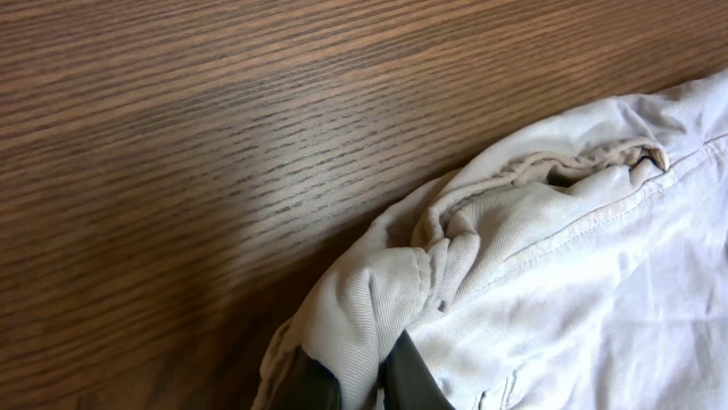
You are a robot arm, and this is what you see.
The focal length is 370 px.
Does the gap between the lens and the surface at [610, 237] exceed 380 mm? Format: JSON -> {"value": false}
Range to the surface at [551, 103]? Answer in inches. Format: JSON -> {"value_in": 7.8}
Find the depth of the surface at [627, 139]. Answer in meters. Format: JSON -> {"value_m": 0.200}
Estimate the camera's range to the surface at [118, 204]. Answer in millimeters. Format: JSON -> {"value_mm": 137}
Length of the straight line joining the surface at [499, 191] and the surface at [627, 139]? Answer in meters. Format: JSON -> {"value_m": 0.089}
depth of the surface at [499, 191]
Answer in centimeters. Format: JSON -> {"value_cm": 17.4}
